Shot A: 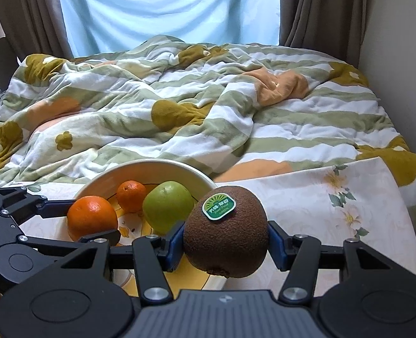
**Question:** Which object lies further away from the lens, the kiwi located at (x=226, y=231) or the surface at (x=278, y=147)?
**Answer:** The surface at (x=278, y=147).

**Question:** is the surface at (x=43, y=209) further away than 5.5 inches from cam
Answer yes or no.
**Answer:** Yes.

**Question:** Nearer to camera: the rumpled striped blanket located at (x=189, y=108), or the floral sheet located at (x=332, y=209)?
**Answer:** The floral sheet.

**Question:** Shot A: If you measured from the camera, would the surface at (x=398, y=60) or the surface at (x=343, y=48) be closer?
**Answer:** The surface at (x=398, y=60).

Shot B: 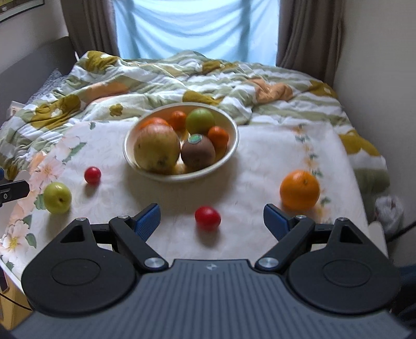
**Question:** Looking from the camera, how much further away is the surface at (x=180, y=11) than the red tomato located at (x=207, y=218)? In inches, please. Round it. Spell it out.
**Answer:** Thirty-five inches.

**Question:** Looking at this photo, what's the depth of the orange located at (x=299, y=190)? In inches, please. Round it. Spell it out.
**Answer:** Nine inches.

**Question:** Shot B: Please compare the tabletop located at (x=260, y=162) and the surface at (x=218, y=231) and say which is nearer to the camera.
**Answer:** The surface at (x=218, y=231).

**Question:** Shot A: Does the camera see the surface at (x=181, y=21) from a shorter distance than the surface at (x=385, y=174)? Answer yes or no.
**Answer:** No.

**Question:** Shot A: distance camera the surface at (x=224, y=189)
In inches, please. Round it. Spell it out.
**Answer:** Five inches.

